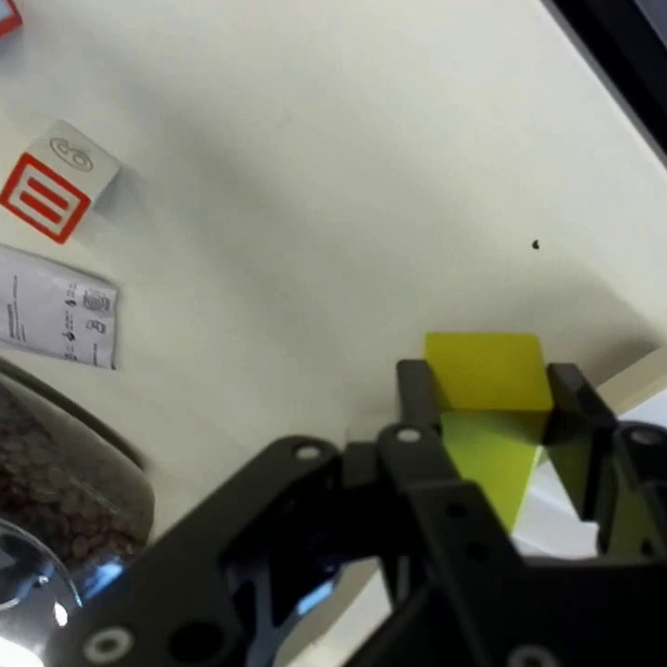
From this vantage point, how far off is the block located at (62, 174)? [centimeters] about 26.3 cm
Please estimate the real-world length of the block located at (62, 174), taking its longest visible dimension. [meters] about 0.042 m
